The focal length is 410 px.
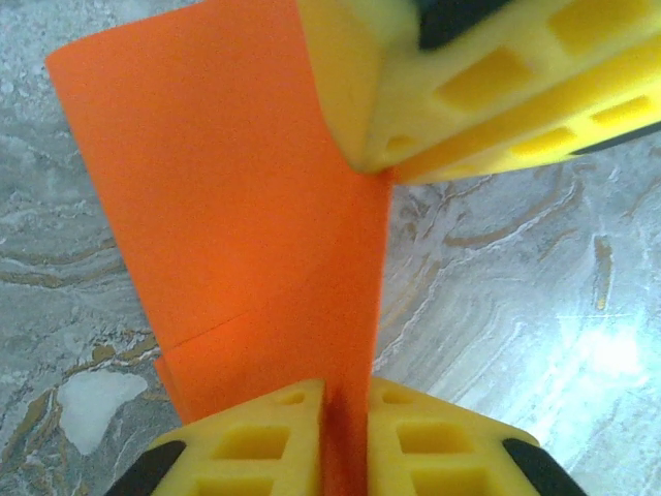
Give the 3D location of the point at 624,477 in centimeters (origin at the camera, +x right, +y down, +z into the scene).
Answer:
(7.7, 6.1, 10.7)

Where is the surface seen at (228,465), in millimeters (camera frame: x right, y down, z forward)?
(-15, 31, 58)

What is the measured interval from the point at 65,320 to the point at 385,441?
0.09 metres

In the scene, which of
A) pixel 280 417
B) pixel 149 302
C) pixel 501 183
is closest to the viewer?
pixel 280 417

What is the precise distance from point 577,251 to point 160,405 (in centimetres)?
12.9

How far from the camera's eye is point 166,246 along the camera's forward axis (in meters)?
0.11

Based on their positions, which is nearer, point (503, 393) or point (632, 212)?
point (503, 393)

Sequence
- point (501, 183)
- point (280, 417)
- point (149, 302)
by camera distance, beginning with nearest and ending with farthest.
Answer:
point (280, 417)
point (149, 302)
point (501, 183)

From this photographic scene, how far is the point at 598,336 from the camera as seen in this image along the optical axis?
0.387 ft

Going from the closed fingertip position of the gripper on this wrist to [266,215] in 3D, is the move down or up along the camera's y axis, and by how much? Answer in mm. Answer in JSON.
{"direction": "up", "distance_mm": 45}

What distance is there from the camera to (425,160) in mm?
73

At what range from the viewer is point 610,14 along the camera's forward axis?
0.04 metres

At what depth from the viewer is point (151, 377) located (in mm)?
105

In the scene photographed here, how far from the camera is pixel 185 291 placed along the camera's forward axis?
0.362ft

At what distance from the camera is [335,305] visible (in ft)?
0.37

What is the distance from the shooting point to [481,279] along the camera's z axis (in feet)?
0.40

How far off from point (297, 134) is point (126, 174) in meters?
0.05

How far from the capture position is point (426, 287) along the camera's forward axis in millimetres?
118

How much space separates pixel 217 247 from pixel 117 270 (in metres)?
0.03

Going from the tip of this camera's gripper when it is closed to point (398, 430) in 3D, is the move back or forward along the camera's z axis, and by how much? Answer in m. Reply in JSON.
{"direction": "back", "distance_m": 0.025}

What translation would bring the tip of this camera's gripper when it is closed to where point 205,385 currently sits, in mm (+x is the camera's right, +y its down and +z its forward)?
(-35, 0, 11)

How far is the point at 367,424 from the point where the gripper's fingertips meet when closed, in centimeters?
2.0

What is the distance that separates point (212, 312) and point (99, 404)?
36 mm

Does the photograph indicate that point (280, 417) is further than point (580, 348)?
No

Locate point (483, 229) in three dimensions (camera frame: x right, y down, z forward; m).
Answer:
(0.046, -0.006, 0.125)

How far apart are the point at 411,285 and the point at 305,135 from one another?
0.06m
